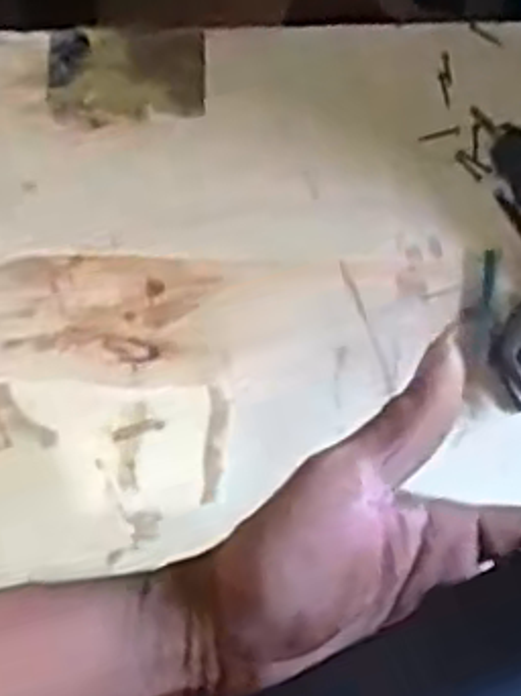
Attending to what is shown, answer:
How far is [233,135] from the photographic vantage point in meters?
0.97

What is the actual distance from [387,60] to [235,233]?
228 mm

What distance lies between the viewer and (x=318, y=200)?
3.053 feet

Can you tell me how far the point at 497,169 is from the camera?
950 millimetres

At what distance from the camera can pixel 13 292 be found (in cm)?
89.3

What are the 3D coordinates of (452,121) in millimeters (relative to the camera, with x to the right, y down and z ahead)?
(165, -193, 976)

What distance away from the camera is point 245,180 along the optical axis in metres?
0.94

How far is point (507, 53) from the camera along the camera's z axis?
1.01m

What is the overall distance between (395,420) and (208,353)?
1.637 ft

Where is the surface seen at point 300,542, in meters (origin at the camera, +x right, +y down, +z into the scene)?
(0.013, 0.061, 0.354)

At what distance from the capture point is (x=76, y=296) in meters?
0.89

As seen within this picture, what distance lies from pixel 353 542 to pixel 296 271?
0.54 metres

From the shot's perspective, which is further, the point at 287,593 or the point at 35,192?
the point at 35,192

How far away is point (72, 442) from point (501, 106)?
469mm

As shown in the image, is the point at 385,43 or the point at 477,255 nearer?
the point at 477,255

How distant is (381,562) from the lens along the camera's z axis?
1.194 feet

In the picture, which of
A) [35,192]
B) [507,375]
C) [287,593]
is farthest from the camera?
[35,192]

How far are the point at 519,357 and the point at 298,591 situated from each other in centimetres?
52.2

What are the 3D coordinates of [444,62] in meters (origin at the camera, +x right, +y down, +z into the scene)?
(0.162, -0.249, 1.002)

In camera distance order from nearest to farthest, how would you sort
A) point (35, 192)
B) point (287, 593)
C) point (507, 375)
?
point (287, 593) < point (507, 375) < point (35, 192)

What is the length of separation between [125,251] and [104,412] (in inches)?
5.60

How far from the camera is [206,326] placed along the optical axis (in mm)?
866

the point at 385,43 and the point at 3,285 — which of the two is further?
the point at 385,43
